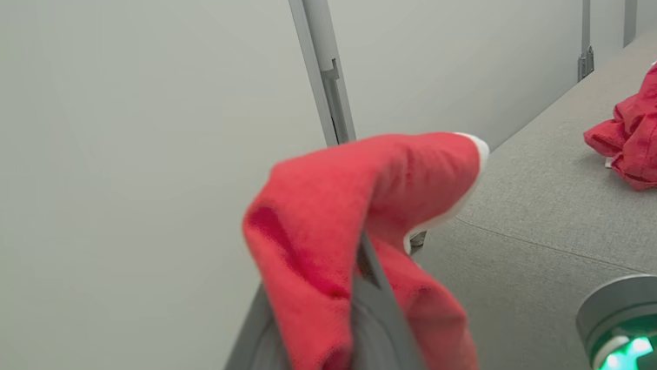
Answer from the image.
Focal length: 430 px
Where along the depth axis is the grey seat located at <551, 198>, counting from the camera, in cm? 47.0cm
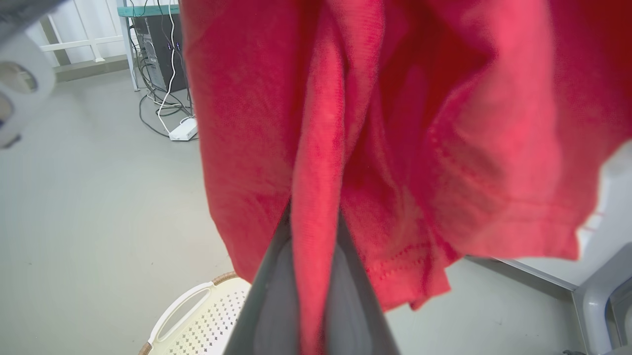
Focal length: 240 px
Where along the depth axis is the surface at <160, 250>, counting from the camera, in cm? 64.4cm
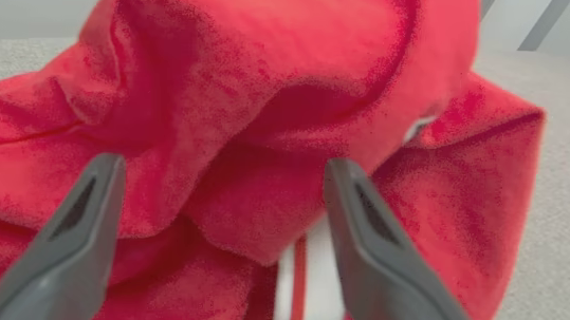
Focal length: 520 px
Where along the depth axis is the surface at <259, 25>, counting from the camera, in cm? 9.1cm
